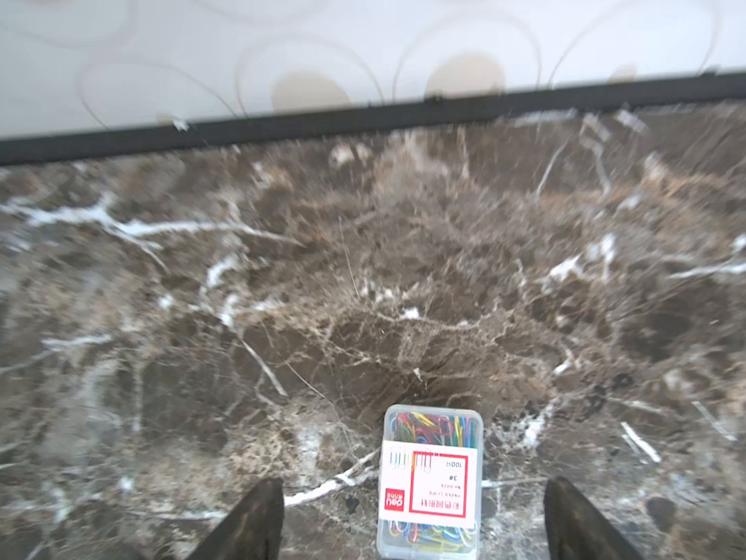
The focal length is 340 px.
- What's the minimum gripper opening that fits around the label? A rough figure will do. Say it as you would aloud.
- five centimetres
